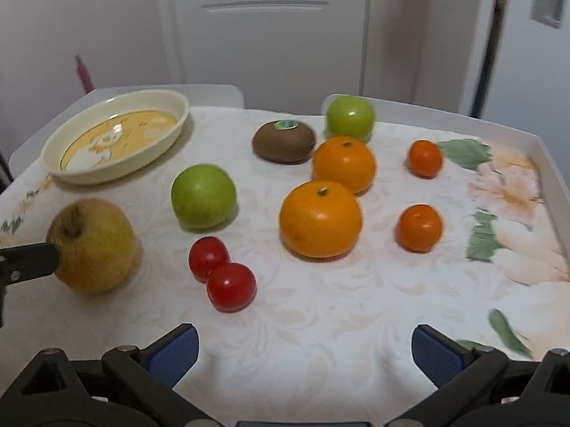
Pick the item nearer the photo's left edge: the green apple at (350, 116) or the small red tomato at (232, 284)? the small red tomato
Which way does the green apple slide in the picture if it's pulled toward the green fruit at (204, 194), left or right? left
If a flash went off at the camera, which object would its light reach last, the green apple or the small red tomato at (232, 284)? the green apple
